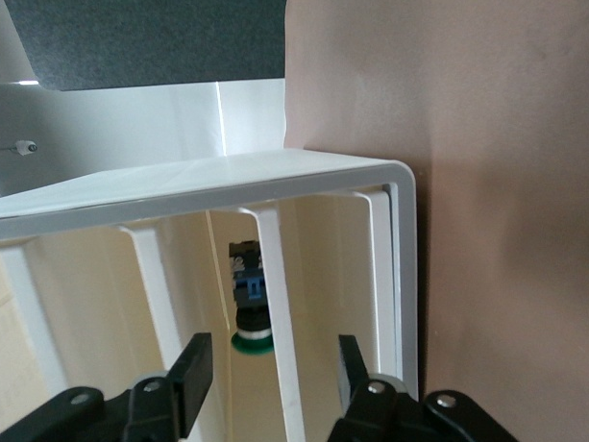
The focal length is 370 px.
What's the spatial distance between the green-capped button located at column 246, row 313 and the spot at pixel column 302, row 9? Round it. -> Approx. 0.38 m.
Compute the depth difference, the green-capped button located at column 246, row 313 minus the spot at pixel column 286, row 324. Round it. -> Approx. 0.04 m.
At what distance from the camera does the spot at pixel column 24, row 296 appear? Round it. -> Approx. 0.20 m.
Camera distance of the spot at pixel column 345, row 112? Round it. -> Approx. 0.34 m.
Report the depth value at the spot at pixel column 302, row 9. Round it. -> Approx. 0.45 m.
